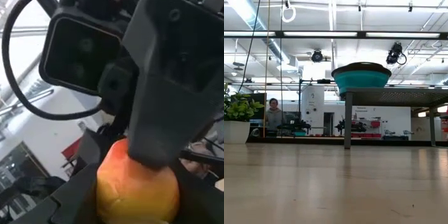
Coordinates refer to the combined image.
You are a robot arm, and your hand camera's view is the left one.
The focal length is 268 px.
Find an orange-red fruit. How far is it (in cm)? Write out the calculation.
Pixel: (135, 188)
Edges: (98, 170), (172, 220)
Size in the image = √((172 - 98)² + (220 - 170)²) = 89 px
Physical size ≈ 2.9 cm
Distance = focal length · physical size / size in the image = 268 · 2.9 / 89 = 8.7 cm
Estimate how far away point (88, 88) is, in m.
0.194
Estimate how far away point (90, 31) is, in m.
0.171
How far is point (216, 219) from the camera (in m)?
0.066
